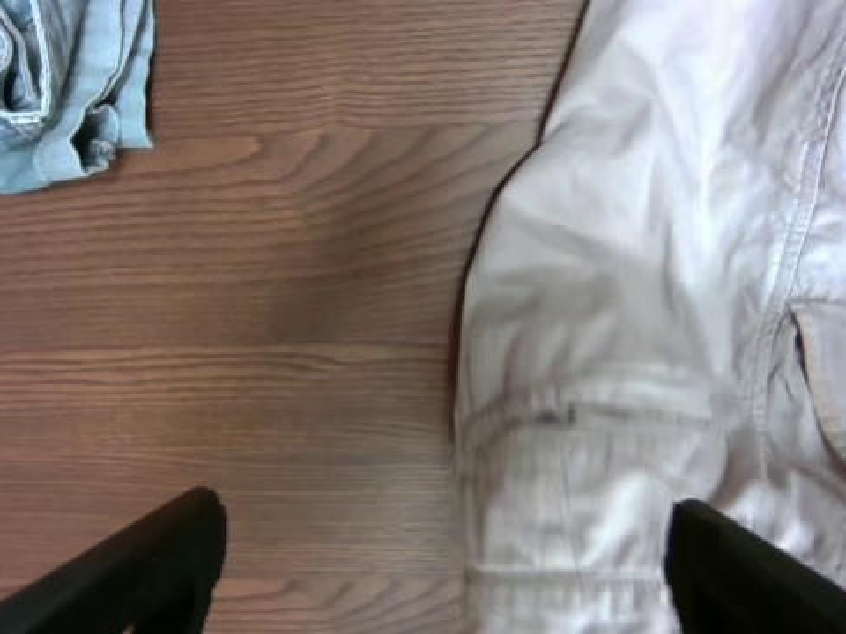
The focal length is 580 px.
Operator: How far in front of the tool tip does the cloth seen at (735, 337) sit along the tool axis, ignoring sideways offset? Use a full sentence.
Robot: Moving straight along its axis, the tool tip reaches the level of the cloth seen at (735, 337) after 22.2 cm.
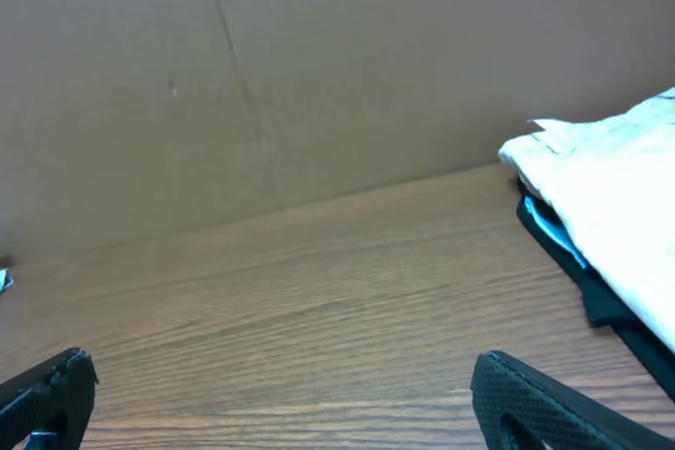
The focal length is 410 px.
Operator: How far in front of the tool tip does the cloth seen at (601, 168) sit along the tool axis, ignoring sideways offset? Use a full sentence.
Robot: Moving straight along its axis, the tool tip reaches the level of the cloth seen at (601, 168) after 31.4 cm.
